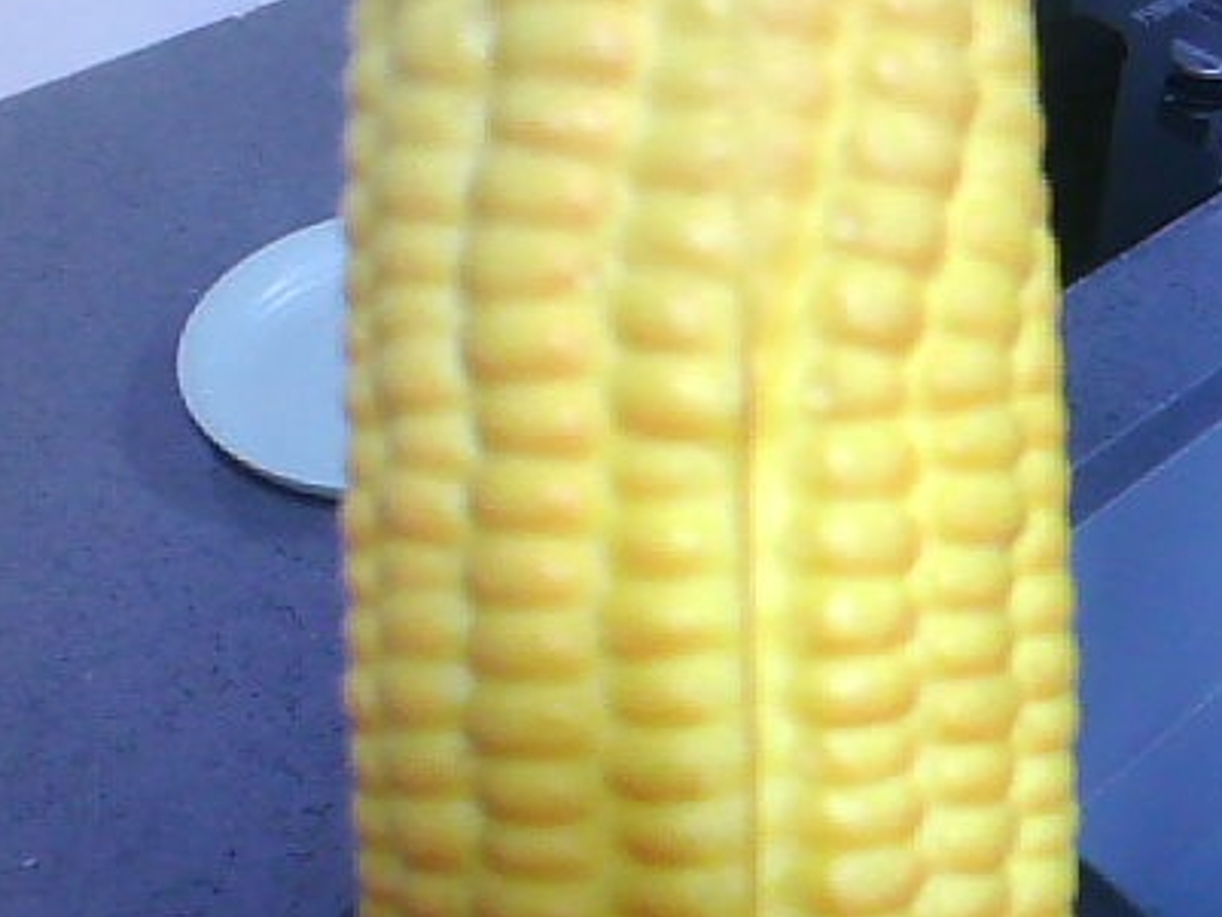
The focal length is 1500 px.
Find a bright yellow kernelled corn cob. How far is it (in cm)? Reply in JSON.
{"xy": [711, 656], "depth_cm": 8.4}
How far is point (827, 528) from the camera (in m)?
0.085
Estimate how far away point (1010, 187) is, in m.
0.091
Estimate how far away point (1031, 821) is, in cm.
9.5
